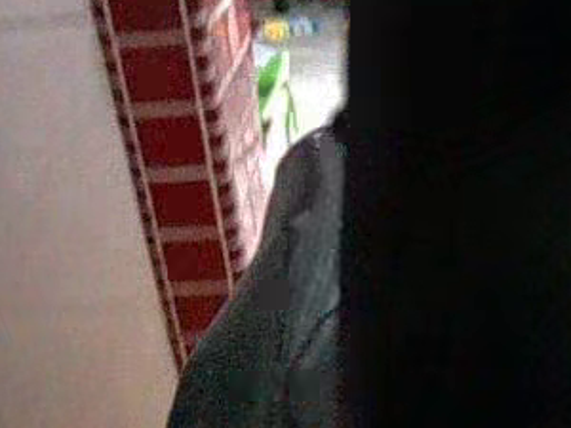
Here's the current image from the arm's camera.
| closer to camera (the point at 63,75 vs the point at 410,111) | the point at 410,111 |
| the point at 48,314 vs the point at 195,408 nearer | the point at 195,408 |
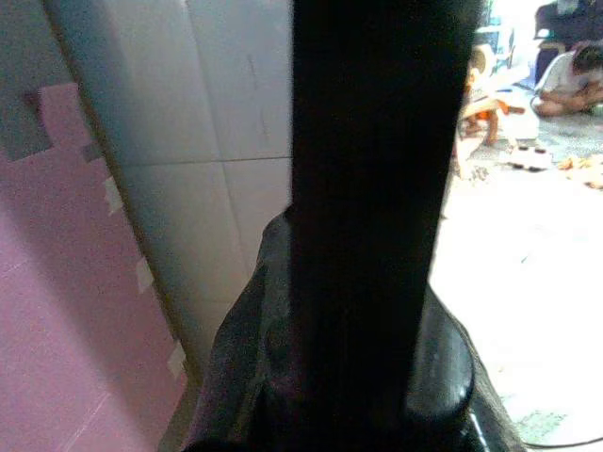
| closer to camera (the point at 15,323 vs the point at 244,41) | the point at 15,323 |
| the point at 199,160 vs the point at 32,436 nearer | the point at 32,436 |
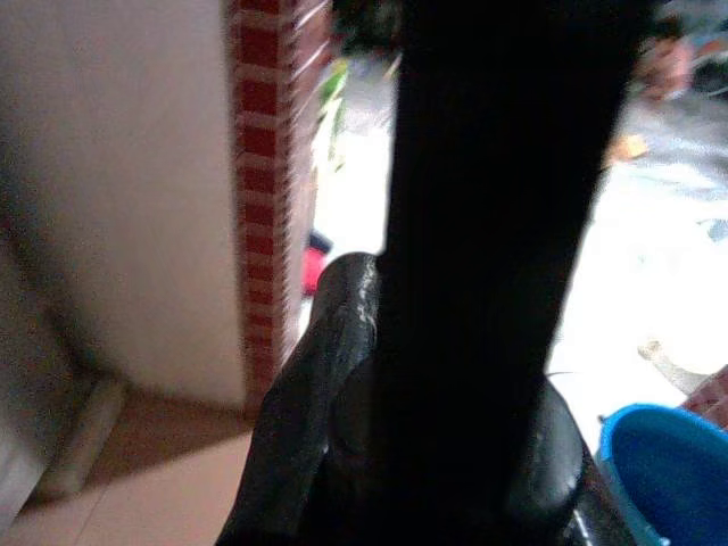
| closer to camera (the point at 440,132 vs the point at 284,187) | the point at 440,132 |
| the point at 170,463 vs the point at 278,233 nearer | the point at 278,233 |
